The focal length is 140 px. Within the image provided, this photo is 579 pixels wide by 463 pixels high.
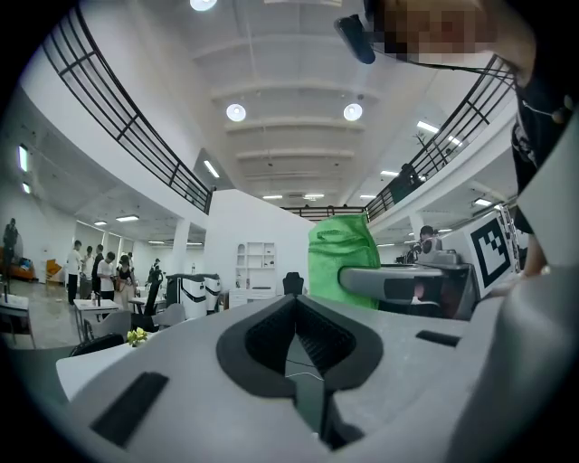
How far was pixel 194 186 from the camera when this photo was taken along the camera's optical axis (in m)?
3.447

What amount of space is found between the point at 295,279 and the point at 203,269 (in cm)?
239.4

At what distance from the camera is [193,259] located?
5160mm

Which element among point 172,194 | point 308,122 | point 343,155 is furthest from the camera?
point 343,155

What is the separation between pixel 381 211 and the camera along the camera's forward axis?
4370 mm

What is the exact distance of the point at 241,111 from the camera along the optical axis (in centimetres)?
270.0

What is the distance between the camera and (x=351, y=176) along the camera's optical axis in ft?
19.910

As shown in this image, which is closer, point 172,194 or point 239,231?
point 172,194

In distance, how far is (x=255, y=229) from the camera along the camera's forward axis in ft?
11.329

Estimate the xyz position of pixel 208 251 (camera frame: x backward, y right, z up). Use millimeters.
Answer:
(-3280, -2184, -595)

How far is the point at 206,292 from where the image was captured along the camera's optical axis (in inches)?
98.81

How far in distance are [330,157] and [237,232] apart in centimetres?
518.7

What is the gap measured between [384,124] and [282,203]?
21.660 ft

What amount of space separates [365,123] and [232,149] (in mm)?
5379

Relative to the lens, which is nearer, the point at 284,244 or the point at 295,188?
the point at 284,244

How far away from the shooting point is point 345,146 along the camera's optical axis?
16.673 ft

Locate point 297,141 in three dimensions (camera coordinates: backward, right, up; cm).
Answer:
(-492.7, 27.3, 357.3)
